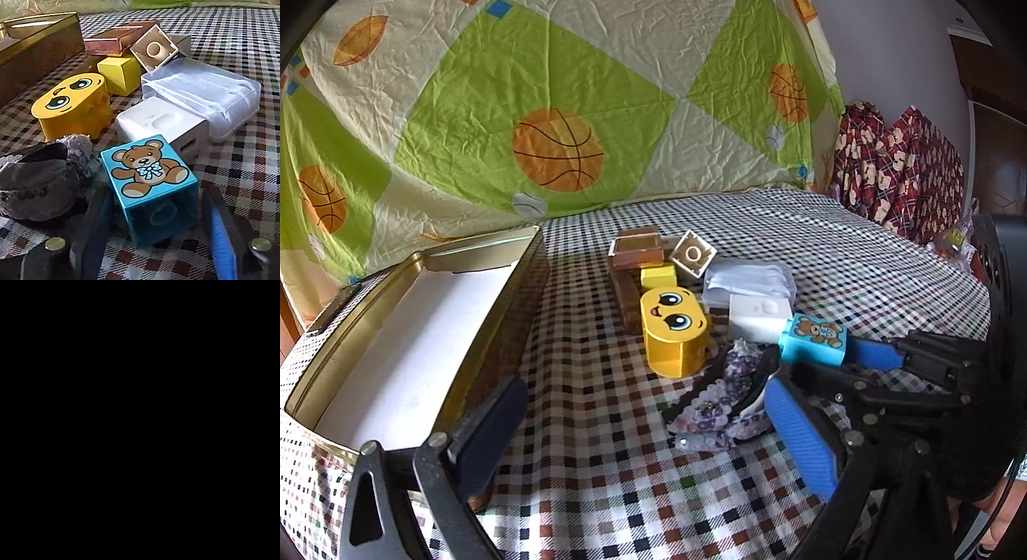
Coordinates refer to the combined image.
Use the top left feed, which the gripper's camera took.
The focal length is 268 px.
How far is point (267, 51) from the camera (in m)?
0.281
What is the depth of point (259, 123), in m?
0.176
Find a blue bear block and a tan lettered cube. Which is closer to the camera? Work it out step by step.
Blue bear block: at (151, 188), depth ≈ 10.1 cm
Tan lettered cube: at (155, 49), depth ≈ 21.4 cm
Compare the depths: 10.1 < 21.4
Closer: blue bear block
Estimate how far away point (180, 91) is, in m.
0.179
